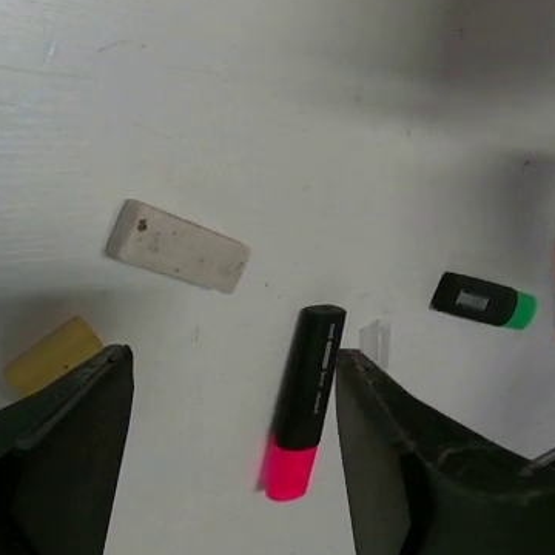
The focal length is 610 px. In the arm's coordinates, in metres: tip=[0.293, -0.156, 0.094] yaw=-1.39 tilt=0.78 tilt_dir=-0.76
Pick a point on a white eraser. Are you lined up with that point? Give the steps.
White eraser: pixel (150, 239)
Where the gripper would land, going straight down: (87, 258)
Offset right in the image ~ 0.019 m
Offset up in the image ~ 0.006 m
Image right, in the arm's axes = (cos(yaw), sin(yaw)) = (cos(-1.39), sin(-1.39)) = (0.180, -0.984)
Image up, in the arm's axes = (-sin(yaw), cos(yaw)) = (0.984, 0.180)
Move = offset right * image right + offset up * image up = 0.019 * (0.180, -0.984) + 0.006 * (0.984, 0.180) = (0.009, -0.018) m
Goal = tip + move = (0.293, -0.156) + (0.009, -0.018) = (0.302, -0.174) m
Distance to move = sqrt(0.009**2 + (-0.018)**2) = 0.02012 m
Lined up (within 0.02 m)? 0.02012 >= 0.02, so no
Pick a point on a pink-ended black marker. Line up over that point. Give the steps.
Pink-ended black marker: pixel (307, 383)
Where the gripper would land, going straight down: (87, 258)
Offset right in the image ~ 0.097 m
Offset up in the image ~ -0.088 m
Image right, in the arm's axes = (cos(yaw), sin(yaw)) = (cos(-1.39), sin(-1.39)) = (0.180, -0.984)
Image up, in the arm's axes = (-sin(yaw), cos(yaw)) = (0.984, 0.180)
Move = offset right * image right + offset up * image up = 0.097 * (0.180, -0.984) + (-0.088) * (0.984, 0.180) = (-0.069, -0.111) m
Goal = tip + move = (0.293, -0.156) + (-0.069, -0.111) = (0.224, -0.267) m
Distance to move = sqrt((-0.069)**2 + (-0.111)**2) = 0.131 m
Already lined up (within 0.02 m)? 0.131 >= 0.02, so no
